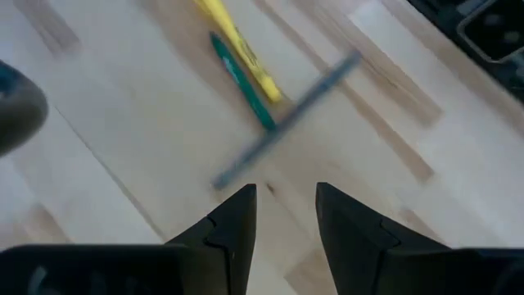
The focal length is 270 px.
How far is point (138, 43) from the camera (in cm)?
20.5
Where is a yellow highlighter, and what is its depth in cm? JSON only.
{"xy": [237, 45], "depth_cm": 20.0}
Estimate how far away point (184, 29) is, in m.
0.210
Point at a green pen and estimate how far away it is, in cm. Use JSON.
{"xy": [241, 82], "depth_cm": 19.8}
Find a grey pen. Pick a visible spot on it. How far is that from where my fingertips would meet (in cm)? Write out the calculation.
Where the fingertips would meet: at (288, 196), depth: about 11.0 cm
Grey pen: at (286, 119), depth: about 19.8 cm
Ahead = object depth - fingertip depth = 19.8 - 11.0 = 8.8 cm
Right of the fingertips: about 0.6 cm
Down from the fingertips: about -4.2 cm
Distance = sqrt(ahead^2 + right^2 + down^2) = sqrt(8.8^2 + 0.6^2 + (-4.2)^2) = 9.8 cm
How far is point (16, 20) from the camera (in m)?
0.203
